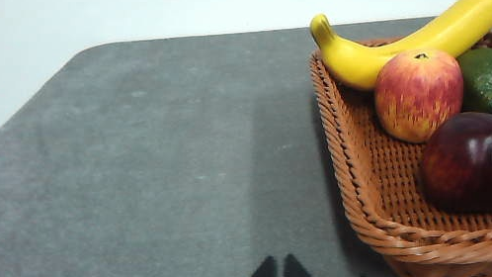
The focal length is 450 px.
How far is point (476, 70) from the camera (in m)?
0.369
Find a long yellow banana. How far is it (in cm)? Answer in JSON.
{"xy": [422, 31], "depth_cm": 40.6}
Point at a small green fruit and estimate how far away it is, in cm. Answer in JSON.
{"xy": [491, 80], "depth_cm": 36.0}
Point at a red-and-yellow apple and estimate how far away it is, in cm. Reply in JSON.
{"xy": [417, 93], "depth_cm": 33.9}
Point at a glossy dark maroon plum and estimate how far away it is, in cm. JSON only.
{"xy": [473, 161], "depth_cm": 26.2}
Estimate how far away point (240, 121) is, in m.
0.450
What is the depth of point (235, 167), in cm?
38.0
